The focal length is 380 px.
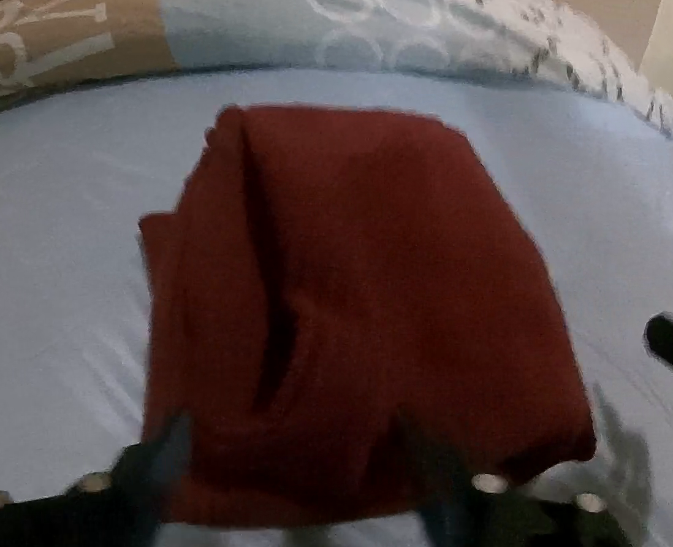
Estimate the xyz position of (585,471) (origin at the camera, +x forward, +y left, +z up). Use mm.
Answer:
(172, -159, -114)

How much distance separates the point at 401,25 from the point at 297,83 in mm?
172

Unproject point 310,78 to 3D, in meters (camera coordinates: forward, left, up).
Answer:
(0.432, 0.026, 0.247)

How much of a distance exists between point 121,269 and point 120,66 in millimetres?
361

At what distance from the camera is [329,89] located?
0.415m

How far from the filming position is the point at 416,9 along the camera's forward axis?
16.79 inches

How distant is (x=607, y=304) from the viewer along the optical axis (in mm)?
258

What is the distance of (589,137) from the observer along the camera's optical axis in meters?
0.451

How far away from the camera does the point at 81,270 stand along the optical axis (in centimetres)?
21.9

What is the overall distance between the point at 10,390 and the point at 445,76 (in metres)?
0.610

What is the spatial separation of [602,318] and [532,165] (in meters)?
0.192

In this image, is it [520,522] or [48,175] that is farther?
[48,175]

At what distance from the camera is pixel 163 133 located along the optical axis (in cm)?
33.1

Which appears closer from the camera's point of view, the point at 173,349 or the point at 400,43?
the point at 173,349

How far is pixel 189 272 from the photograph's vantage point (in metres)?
0.172

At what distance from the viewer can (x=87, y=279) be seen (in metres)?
0.215

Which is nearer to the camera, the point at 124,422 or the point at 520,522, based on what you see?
the point at 520,522

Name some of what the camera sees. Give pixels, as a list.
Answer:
- dark red knitted garment (369, 274)
